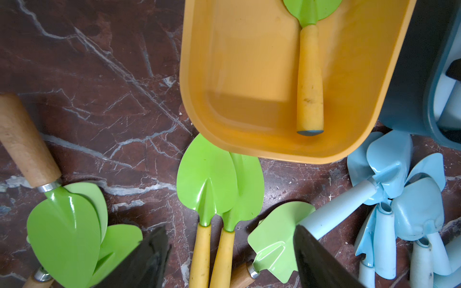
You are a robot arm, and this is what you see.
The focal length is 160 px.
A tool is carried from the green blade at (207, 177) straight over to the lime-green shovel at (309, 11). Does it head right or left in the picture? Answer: right
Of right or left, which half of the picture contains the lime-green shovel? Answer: right
